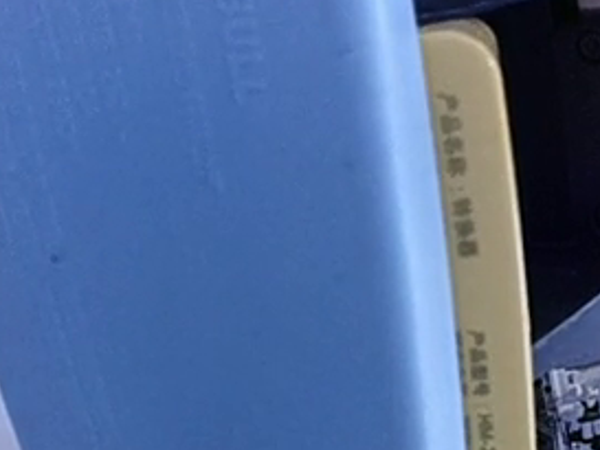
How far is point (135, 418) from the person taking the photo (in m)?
0.064

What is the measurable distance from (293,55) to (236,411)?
29 mm

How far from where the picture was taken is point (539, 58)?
0.528ft

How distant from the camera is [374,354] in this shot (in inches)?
2.40

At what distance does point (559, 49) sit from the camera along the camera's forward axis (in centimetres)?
15.9

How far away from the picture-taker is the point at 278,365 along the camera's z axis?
0.203 feet

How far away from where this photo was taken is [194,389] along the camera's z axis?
0.207 ft

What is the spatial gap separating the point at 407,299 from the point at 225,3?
0.087ft

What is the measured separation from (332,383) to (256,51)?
27mm

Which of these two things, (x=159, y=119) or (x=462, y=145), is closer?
(x=159, y=119)

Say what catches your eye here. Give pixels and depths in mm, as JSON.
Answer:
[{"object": "pale blue plastic power strip", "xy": [196, 297], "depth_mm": 61}]

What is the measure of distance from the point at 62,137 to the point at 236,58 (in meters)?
0.015

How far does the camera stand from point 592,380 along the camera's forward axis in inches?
139.73

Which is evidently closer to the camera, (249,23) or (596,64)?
(249,23)

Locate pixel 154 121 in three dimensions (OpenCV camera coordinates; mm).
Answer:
(-11, -8, 57)

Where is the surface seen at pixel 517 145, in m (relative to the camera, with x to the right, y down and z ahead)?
(0.048, -0.018, 0.167)

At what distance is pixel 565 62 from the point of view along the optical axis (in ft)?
0.523

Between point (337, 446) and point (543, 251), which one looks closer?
point (337, 446)
